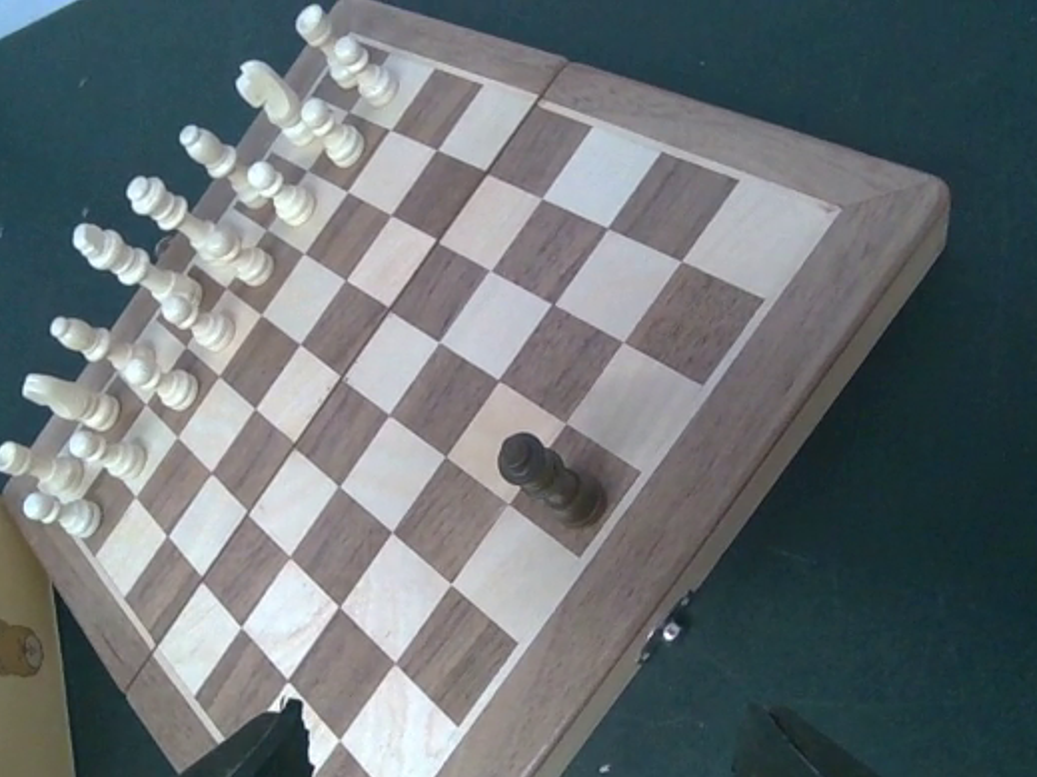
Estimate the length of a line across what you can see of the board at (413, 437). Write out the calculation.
Physical size ≈ 28.6 cm
Edge pixels: (176, 765), (664, 92)
Apparent size = √((664 − 176)² + (765 − 92)²) = 831 px
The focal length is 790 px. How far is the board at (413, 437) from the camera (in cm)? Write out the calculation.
Depth = focal length × physical size / apparent size = 790 × 28.6 / 831 = 27.2 cm
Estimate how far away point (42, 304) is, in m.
0.447
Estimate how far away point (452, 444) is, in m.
0.259
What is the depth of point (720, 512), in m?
0.214
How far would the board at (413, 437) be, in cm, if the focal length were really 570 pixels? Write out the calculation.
Depth = focal length × physical size / apparent size = 570 × 28.6 / 831 = 19.6 cm
